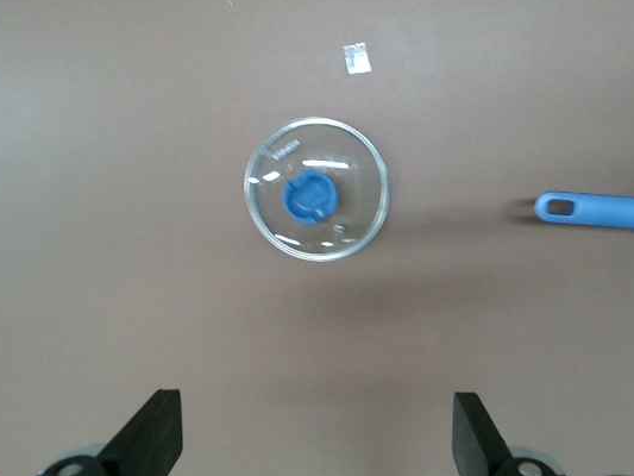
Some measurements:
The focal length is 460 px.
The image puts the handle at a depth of 0.432 metres.
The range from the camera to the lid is 0.507 metres.
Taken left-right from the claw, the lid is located 0.025 metres left.
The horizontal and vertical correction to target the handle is 0.265 metres right and 0.053 metres up.
